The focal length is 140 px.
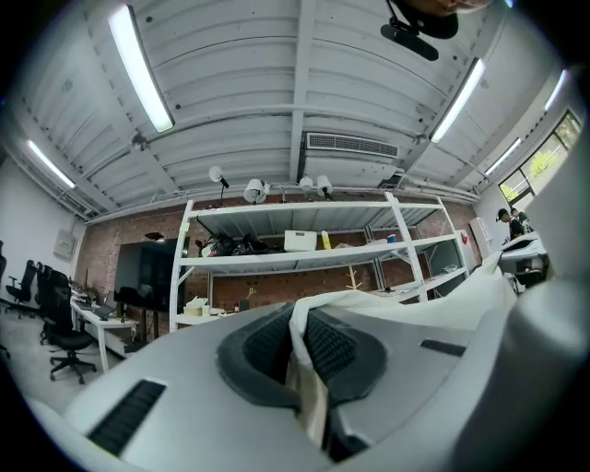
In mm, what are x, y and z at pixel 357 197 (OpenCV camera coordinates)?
(970, -594, 2029)

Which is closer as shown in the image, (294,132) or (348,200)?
(294,132)

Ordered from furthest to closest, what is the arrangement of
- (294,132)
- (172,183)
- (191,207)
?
(172,183) → (294,132) → (191,207)

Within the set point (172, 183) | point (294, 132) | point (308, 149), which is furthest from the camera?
point (172, 183)

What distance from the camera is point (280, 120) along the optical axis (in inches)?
50.44

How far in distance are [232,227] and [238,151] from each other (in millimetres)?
1032

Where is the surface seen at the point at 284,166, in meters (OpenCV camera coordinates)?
(-0.156, -1.008, 1.894)

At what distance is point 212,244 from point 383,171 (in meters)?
2.240

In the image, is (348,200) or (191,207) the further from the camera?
(348,200)

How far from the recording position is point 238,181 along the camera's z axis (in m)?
2.035

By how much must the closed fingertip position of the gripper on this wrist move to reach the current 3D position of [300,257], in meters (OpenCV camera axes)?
(0.026, 0.098, 0.836)

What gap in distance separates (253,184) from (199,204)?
1.182m

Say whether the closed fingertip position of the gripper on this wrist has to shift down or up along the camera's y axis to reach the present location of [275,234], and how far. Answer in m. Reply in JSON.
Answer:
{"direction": "up", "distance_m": 0.066}

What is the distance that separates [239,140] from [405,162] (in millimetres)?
2528

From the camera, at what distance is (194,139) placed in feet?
4.153

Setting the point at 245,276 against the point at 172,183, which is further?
the point at 172,183

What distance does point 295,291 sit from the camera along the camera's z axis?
144.4 cm

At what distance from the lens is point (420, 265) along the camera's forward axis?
5.339 ft

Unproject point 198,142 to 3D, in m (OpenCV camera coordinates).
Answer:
(-1.184, -1.148, 1.315)

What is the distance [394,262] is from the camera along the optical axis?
5.379ft

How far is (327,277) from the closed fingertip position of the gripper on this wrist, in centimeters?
152.4

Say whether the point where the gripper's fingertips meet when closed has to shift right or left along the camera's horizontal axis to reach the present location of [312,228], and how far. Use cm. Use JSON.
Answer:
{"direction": "right", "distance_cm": 19.5}

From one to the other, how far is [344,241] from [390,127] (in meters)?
1.650

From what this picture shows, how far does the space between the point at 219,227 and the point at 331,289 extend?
1374 mm

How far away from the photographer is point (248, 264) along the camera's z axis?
992 millimetres

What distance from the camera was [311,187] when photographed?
1.296 metres

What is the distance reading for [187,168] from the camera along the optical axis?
161.4 centimetres
